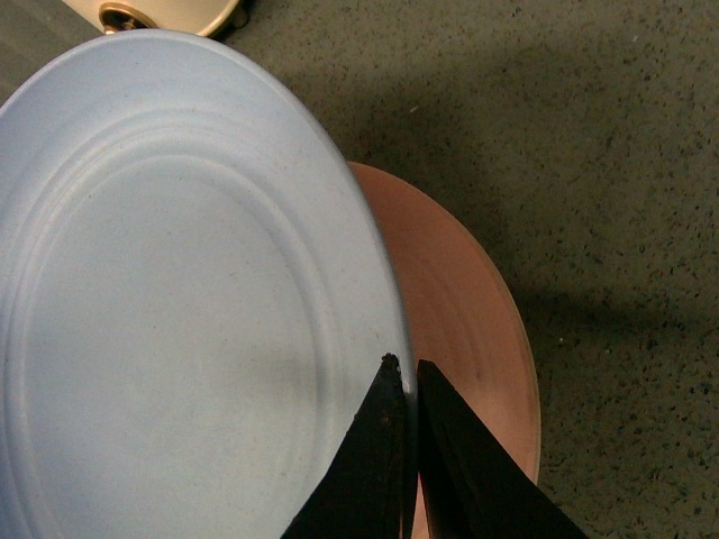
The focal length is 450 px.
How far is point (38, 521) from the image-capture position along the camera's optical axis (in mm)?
166

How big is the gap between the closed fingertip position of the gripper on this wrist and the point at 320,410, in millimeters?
34

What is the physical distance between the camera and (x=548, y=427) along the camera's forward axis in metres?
0.171

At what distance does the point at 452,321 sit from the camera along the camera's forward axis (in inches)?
6.78

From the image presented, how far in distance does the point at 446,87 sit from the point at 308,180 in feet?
0.455

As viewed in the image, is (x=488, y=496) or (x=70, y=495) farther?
(x=70, y=495)

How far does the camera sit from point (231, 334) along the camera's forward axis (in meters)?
0.138

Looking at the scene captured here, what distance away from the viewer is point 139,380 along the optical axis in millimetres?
152

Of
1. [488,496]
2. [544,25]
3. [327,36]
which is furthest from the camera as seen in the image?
[327,36]

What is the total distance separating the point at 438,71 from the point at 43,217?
0.642 ft

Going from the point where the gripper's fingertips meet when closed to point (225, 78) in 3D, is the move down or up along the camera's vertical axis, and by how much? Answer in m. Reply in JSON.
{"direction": "up", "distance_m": 0.080}

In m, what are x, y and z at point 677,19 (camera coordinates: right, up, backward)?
(0.135, 0.108, -0.188)

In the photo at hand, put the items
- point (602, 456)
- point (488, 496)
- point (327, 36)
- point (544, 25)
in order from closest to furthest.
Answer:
1. point (488, 496)
2. point (602, 456)
3. point (544, 25)
4. point (327, 36)

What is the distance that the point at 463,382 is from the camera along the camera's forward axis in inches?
6.69

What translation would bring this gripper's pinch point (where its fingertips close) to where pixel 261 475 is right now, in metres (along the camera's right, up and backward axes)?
(-0.037, -0.036, -0.030)

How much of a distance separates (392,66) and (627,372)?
0.190 metres

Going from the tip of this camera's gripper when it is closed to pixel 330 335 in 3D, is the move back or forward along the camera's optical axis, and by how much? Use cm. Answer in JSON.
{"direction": "forward", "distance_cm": 2.4}

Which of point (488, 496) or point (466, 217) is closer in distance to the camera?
point (488, 496)

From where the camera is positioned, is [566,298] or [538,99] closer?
[566,298]

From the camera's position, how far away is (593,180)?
7.33 inches

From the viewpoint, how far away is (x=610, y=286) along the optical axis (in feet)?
0.568

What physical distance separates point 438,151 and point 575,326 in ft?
0.341

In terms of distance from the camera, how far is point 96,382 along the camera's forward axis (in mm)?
162

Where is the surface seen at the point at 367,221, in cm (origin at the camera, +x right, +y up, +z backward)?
(0.2, 1.1, -9.5)

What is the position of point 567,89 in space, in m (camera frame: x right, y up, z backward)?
(0.094, 0.084, -0.201)

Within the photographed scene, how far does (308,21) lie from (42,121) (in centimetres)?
18.0

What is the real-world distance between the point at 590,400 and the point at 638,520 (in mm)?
42
